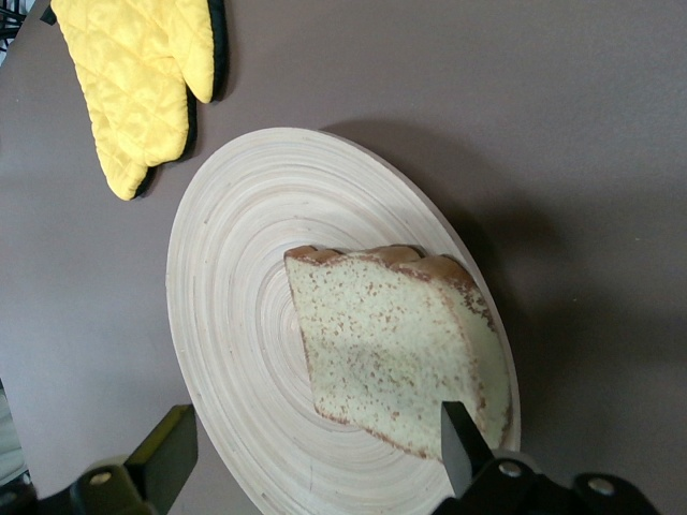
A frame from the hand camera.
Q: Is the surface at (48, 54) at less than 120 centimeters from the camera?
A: yes
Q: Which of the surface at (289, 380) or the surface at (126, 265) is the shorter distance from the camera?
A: That would be the surface at (289, 380).
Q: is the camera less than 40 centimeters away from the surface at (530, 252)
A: yes
